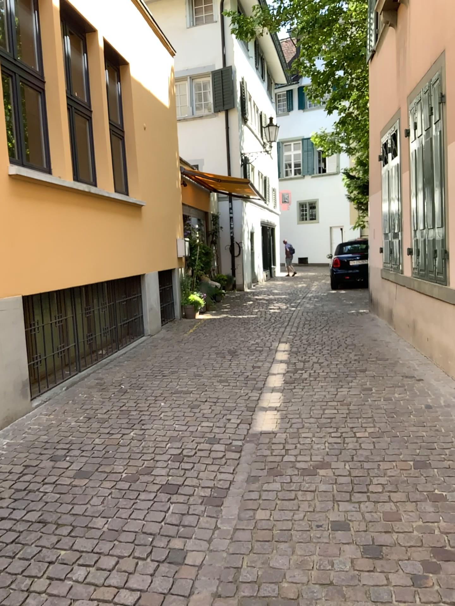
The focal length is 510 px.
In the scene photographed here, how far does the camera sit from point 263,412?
13.9 ft

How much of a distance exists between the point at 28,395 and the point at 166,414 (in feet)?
4.04

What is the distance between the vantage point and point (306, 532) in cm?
248

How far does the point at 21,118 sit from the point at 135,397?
262 centimetres

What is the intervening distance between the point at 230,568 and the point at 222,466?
103cm

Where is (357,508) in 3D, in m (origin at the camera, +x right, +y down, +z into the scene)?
(0.67, 1.08, 2.65)

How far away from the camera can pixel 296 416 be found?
161 inches

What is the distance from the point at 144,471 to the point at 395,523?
153 centimetres

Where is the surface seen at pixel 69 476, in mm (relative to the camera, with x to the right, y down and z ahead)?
(-995, 1089, 3166)

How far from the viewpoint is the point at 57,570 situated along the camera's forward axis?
227 centimetres

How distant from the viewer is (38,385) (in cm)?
484

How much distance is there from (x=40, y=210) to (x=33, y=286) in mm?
686

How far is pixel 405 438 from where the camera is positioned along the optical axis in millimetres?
3486

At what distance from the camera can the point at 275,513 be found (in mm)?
2670

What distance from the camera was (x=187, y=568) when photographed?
2.26 metres

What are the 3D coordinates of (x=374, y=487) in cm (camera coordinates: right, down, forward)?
(82, 105, 285)

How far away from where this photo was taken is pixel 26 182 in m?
4.41
